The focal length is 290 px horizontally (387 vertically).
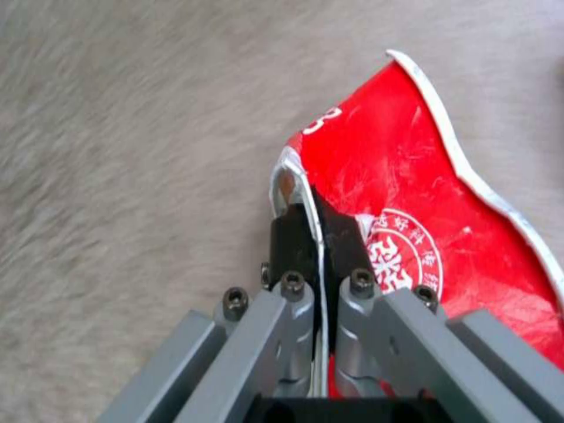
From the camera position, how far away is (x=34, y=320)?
0.122m

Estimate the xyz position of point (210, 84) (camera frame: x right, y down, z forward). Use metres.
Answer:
(-0.044, -0.058, 0.174)

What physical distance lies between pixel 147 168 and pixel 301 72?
0.365ft

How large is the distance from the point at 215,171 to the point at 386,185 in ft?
0.302

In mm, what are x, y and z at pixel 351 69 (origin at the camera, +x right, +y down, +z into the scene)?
(51, -79, 213)

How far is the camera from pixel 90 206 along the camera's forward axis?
140mm

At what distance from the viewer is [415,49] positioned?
0.788ft

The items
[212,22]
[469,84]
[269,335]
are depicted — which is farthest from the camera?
[469,84]

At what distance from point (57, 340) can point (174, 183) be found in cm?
7.2

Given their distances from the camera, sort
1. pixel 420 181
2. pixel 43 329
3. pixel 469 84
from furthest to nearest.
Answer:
pixel 469 84
pixel 420 181
pixel 43 329

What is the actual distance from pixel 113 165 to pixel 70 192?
0.83 inches

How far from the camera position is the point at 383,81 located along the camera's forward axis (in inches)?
6.45

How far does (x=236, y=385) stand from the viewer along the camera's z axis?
0.199 feet

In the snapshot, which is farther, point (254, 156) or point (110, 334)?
point (254, 156)

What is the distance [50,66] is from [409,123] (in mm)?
197

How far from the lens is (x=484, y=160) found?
0.742 ft

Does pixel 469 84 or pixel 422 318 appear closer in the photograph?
pixel 422 318

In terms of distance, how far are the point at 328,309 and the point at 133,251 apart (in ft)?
0.315

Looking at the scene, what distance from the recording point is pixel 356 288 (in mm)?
91

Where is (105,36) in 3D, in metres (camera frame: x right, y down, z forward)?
(-0.103, -0.076, 0.165)

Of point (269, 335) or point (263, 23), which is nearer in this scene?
point (269, 335)

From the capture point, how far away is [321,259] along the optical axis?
0.108 m

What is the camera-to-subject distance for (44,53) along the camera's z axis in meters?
0.154
